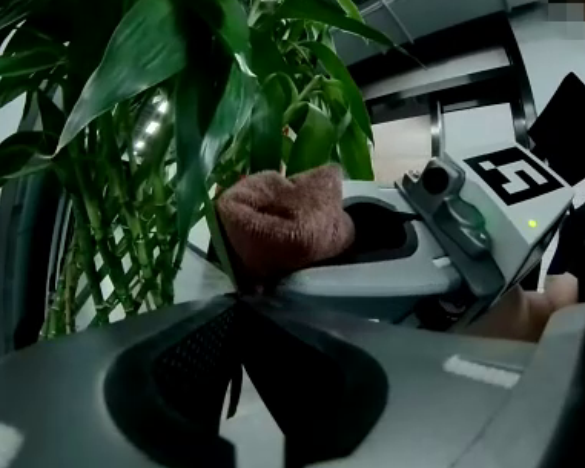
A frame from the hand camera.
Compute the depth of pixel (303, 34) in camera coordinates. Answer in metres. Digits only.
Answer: 0.328
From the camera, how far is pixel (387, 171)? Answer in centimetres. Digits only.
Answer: 264.4
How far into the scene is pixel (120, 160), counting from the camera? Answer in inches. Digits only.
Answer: 8.4
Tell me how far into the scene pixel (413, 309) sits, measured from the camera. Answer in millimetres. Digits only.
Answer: 126
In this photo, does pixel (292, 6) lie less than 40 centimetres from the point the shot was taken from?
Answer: Yes.
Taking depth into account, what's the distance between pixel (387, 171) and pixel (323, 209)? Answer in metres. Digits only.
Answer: 2.874
